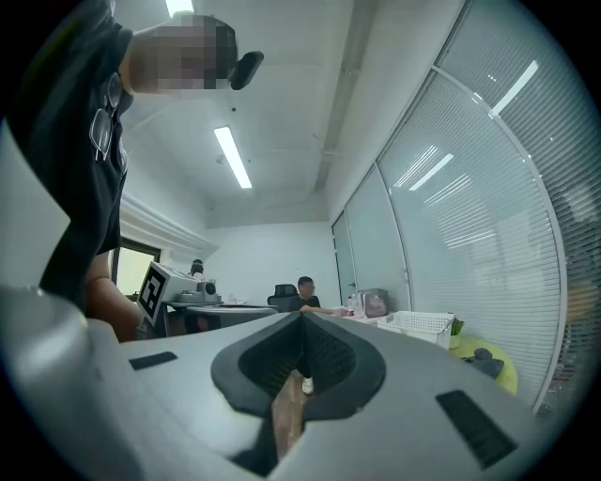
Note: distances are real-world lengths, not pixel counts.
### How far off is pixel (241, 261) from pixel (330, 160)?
Approximately 2.92m

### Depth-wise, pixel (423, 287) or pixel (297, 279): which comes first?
Pixel (423, 287)

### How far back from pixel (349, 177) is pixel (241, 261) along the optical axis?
Approximately 0.90m

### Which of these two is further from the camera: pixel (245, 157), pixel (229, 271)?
Pixel (229, 271)

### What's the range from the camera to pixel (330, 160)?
Approximately 2.74m

